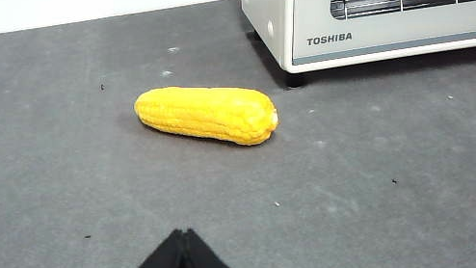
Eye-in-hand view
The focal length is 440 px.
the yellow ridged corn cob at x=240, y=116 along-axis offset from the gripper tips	8.9 inches
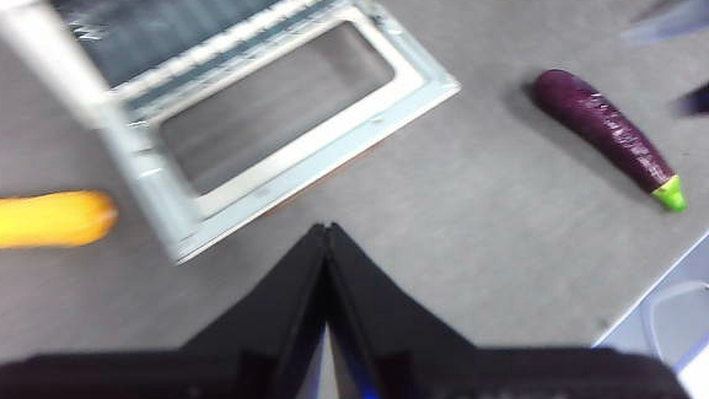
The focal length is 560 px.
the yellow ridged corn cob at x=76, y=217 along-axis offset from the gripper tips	12.1 inches
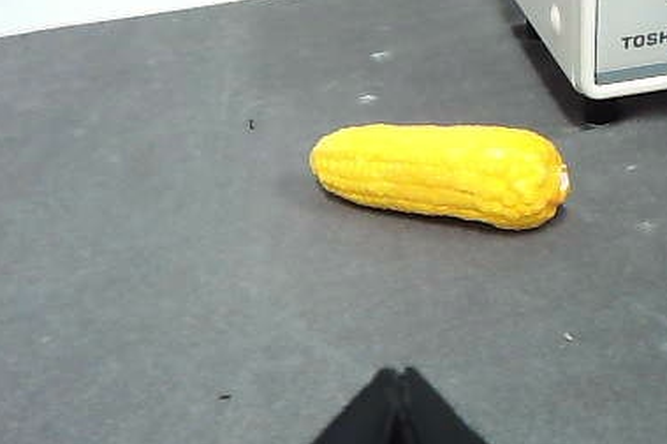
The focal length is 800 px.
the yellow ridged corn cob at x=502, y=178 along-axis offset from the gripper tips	8.9 inches
